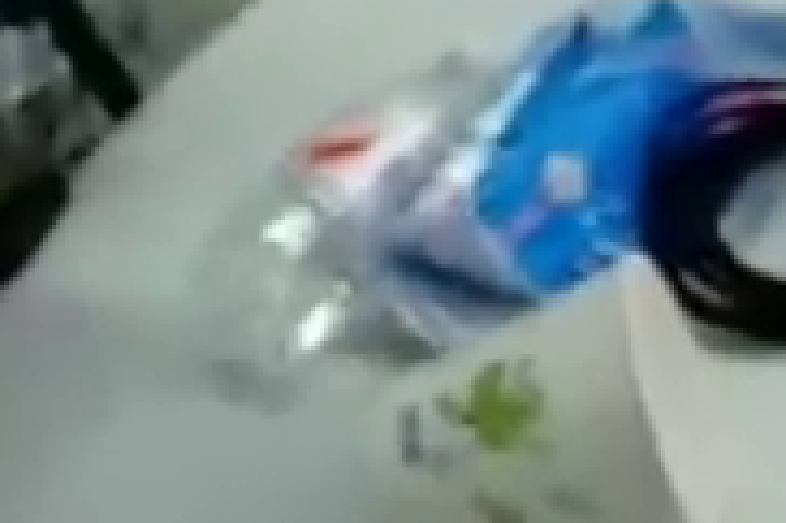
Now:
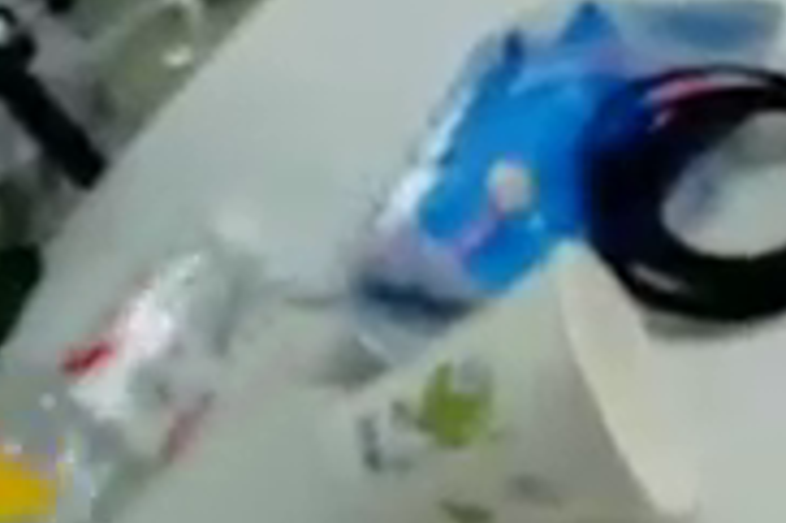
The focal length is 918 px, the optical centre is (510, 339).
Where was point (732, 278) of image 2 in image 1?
[783, 299]
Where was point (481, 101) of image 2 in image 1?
[544, 86]
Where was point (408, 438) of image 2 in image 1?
[450, 434]
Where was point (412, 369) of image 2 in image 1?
[460, 362]
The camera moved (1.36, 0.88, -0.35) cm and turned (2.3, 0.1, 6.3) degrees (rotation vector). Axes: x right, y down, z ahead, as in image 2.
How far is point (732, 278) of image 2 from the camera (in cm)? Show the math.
Same point in image 1: (783, 299)
Lens distortion: too large to triangulate
Depth by eye ≈ 27.4 cm
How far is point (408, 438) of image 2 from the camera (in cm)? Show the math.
Same point in image 1: (450, 434)
Lens distortion: small
With the camera's turn undone = (450, 434) rotated by (-2.3, -0.1, -6.3) degrees = (461, 478)
Disparity in x = 461 - 408 = 53 px
Pixels from centre = 461 - 510 = -49 px
Depth = (focal length × move right - pixels from centre × move ahead) / disparity = (918 × 1.36 - (-49) × (-0.35)) / 53 = (1248.48 - 17.15) / 53 = 1231.33 / 53 = 23.2 cm
